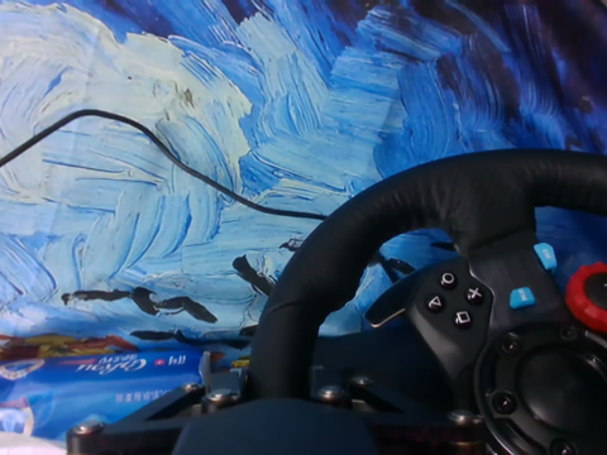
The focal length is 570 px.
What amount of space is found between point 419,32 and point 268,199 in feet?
0.450

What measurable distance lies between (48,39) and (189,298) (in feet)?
0.591

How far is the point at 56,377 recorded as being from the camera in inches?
13.86

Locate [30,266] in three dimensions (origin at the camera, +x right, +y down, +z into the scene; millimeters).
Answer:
(-173, 24, 360)

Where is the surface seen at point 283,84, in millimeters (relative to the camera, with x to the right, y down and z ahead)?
(-12, -88, 350)

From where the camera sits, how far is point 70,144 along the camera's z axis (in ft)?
1.145

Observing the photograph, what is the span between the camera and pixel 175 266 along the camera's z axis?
1.212ft

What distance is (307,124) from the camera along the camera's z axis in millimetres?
355

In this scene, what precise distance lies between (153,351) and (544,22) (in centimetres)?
32.2

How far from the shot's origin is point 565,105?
0.363 metres

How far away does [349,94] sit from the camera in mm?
352

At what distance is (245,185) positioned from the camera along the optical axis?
36.0cm

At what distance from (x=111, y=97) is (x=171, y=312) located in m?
0.141

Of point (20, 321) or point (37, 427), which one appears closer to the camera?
point (37, 427)

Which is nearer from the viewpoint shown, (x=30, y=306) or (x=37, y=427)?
(x=37, y=427)

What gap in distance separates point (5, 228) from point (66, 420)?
0.124m

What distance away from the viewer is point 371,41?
34.8 cm

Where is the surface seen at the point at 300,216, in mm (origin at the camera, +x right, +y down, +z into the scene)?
(-2, -7, 369)

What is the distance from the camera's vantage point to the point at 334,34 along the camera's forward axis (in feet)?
1.139

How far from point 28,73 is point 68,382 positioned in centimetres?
18.9

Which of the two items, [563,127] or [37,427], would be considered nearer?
[37,427]
